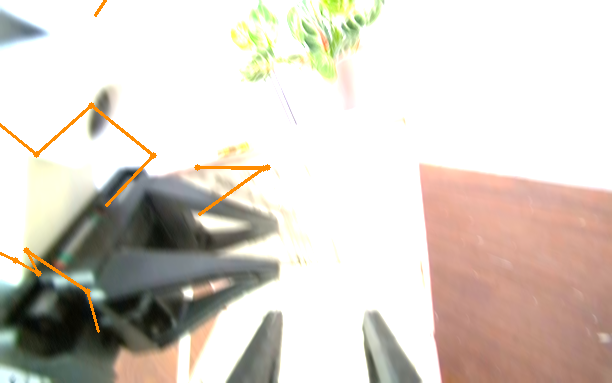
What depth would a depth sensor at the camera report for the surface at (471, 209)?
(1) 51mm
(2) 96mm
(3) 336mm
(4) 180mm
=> 3
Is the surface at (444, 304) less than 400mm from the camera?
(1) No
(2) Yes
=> 2
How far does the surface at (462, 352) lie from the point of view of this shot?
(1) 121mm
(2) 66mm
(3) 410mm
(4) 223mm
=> 4
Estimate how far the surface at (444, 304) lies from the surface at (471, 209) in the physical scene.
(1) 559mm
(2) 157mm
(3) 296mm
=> 2
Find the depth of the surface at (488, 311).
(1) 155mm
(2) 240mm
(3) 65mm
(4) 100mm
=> 2
